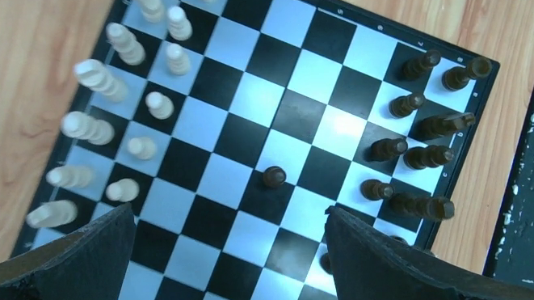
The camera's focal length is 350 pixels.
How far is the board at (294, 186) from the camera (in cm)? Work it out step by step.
Real size ≈ 28.1 cm
Endpoints: (73, 100), (432, 241)
Apparent size = √((432 - 73)² + (241 - 100)²) = 386 px
Depth = focal length · real size / apparent size = 350 · 28.1 / 386 = 25.5 cm
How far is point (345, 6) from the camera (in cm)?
25.6
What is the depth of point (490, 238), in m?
0.269
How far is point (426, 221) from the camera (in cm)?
25.4
